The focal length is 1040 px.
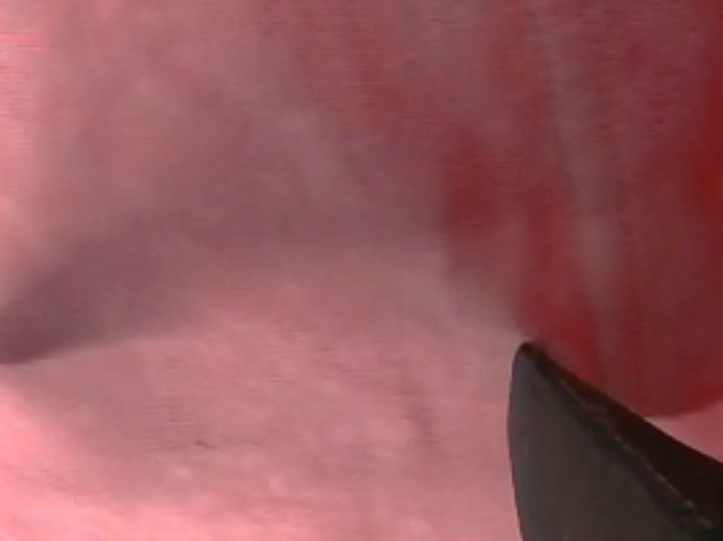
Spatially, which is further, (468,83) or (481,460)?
(481,460)

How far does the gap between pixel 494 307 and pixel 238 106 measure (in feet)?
0.153

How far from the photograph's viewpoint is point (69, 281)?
0.150m

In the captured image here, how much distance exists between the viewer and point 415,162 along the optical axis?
0.138 m

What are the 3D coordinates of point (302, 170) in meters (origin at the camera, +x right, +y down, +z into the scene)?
(-0.008, -0.014, 0.139)

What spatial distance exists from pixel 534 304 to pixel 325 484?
47 millimetres

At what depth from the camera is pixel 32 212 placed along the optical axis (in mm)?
143

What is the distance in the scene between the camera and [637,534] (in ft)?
0.320

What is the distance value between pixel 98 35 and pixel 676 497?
86 millimetres

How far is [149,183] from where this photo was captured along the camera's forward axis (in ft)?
0.462

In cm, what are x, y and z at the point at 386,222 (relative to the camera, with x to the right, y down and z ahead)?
(0.3, -0.7, 14.3)

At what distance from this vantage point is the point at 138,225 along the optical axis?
144 mm

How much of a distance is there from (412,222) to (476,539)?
0.062 metres

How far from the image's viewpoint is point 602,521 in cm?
10.7

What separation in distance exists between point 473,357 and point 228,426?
4.0 cm

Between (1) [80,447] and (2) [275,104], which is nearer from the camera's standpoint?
(2) [275,104]

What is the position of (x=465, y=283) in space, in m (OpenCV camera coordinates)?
(0.014, 0.002, 0.149)

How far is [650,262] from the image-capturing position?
0.479 ft

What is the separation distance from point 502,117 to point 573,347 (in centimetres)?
3.8

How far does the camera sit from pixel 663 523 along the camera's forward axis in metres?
0.091

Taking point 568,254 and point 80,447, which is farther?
point 80,447
